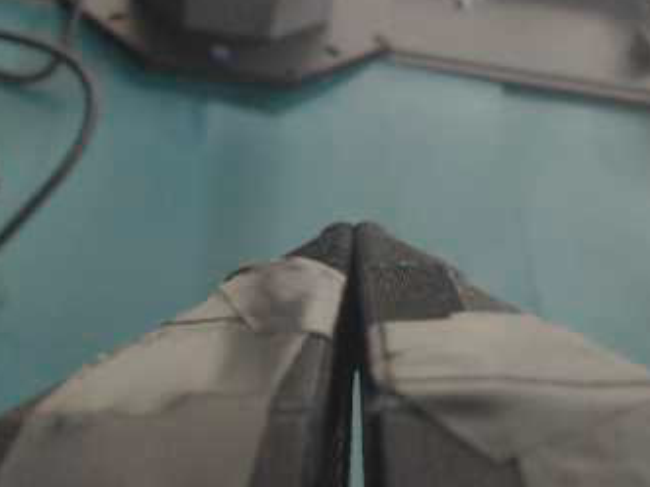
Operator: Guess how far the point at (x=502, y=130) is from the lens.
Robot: 74.8 cm.
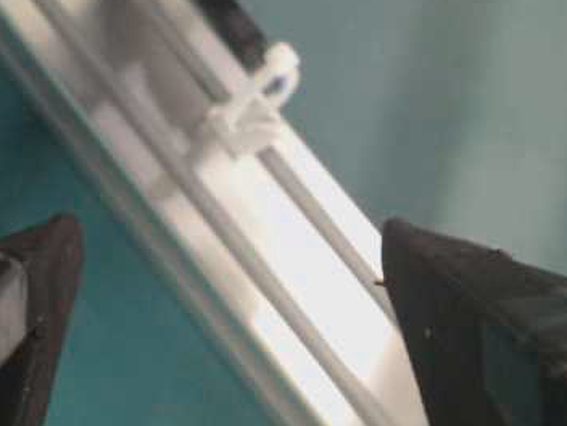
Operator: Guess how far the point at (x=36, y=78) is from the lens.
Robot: 33.1 cm.
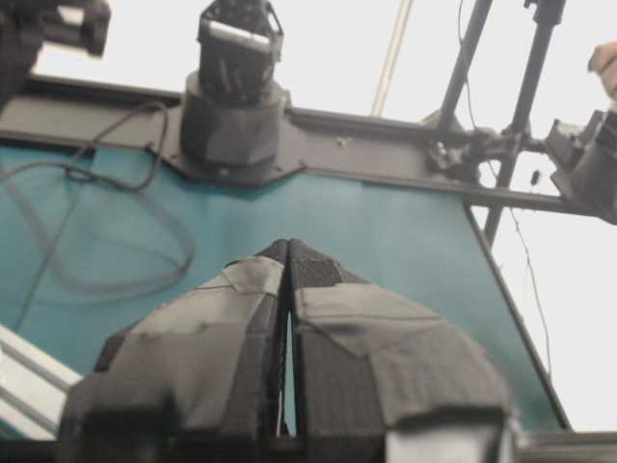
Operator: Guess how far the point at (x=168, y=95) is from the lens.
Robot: 89.3 cm.
